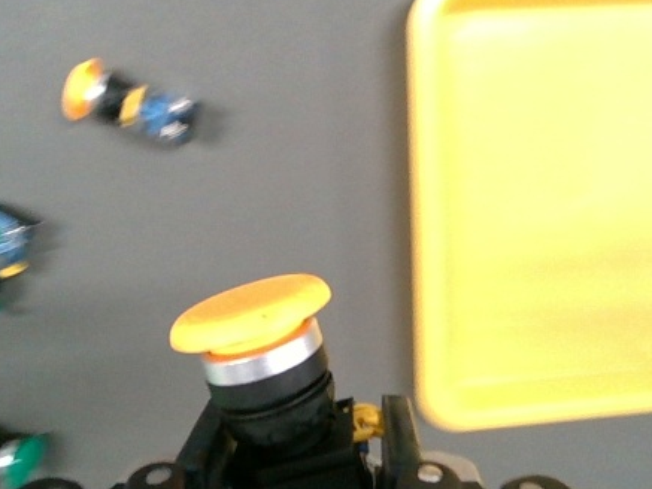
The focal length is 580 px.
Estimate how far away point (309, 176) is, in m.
0.425
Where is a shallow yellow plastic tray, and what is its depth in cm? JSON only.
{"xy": [596, 100], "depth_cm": 42.5}
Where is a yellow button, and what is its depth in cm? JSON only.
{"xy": [237, 321], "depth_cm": 13.0}
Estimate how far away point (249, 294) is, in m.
0.148
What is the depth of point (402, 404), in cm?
15.2
